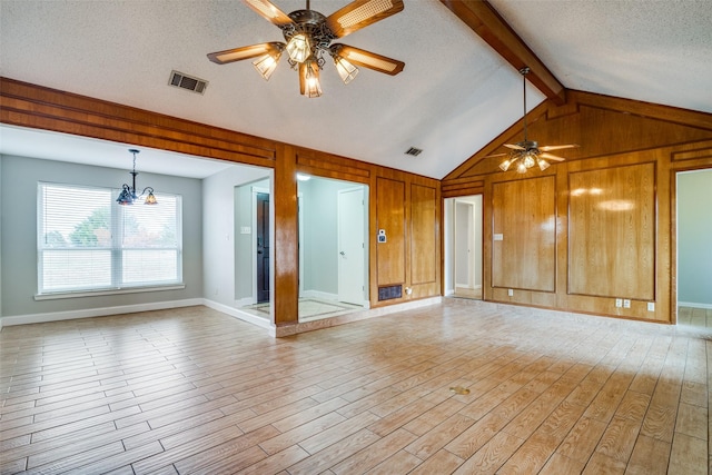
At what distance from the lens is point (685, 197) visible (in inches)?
264

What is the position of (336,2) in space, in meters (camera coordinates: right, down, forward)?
(-0.17, -2.10, 2.93)

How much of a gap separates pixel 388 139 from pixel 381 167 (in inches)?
31.4

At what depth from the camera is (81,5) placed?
243 centimetres

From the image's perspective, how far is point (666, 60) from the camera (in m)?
3.40

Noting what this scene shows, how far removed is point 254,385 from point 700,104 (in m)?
6.27

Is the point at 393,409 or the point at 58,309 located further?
the point at 58,309

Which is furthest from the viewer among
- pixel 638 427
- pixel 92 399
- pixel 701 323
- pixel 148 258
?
pixel 148 258

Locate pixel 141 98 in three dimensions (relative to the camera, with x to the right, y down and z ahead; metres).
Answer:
(-2.19, -1.43, 3.35)

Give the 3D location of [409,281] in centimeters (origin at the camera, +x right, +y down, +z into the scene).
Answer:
(108, 89, 656)

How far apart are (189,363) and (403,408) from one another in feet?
7.88

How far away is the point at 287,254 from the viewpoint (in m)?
4.73

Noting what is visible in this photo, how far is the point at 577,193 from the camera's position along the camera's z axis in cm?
551

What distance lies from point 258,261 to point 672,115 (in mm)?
7211

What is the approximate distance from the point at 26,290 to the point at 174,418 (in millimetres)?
4902

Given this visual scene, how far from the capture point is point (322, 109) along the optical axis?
13.8 feet

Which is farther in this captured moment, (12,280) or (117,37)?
(12,280)

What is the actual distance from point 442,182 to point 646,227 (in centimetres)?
360

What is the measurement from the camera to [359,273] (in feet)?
20.8

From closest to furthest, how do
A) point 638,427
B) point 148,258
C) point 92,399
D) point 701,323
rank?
point 638,427 → point 92,399 → point 701,323 → point 148,258

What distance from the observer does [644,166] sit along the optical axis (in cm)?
493

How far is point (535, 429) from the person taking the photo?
230 cm

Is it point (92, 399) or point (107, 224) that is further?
point (107, 224)
